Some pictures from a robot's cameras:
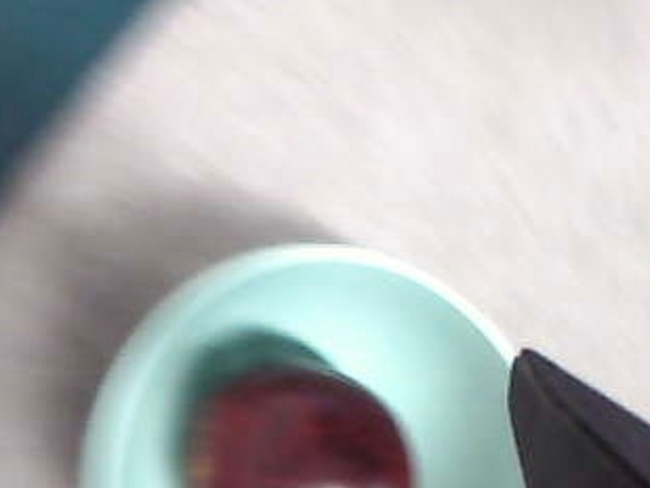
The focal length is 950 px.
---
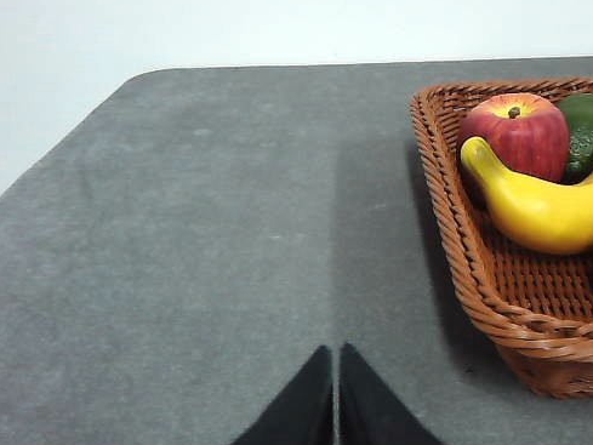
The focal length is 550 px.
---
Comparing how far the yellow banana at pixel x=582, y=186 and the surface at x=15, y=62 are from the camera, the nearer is the yellow banana at pixel x=582, y=186.
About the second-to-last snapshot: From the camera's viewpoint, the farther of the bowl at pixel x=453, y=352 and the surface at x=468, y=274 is the surface at x=468, y=274.
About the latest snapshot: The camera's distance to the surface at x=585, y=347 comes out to 19.8 cm.
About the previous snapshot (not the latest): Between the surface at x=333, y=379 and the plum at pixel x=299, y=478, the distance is 2.9 cm.
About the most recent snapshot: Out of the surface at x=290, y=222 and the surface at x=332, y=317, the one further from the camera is the surface at x=290, y=222.
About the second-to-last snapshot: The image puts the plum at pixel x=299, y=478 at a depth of 24.3 cm.
